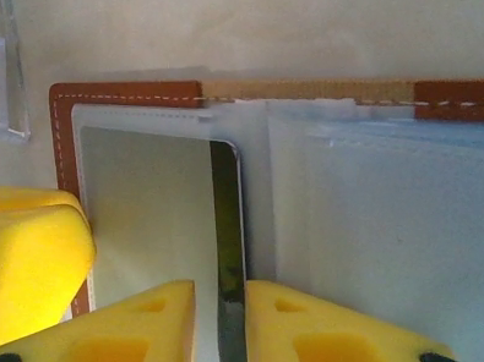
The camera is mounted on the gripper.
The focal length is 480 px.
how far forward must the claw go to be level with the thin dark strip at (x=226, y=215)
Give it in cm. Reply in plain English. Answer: In the gripper's forward direction, the gap from the tips to the thin dark strip at (x=226, y=215) measures 1.0 centimeters.
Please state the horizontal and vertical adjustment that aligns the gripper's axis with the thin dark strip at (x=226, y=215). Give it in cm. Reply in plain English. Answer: Aiming the tool tip at the thin dark strip at (x=226, y=215) without moving forward requires 0.1 centimeters right and 1.4 centimeters up.
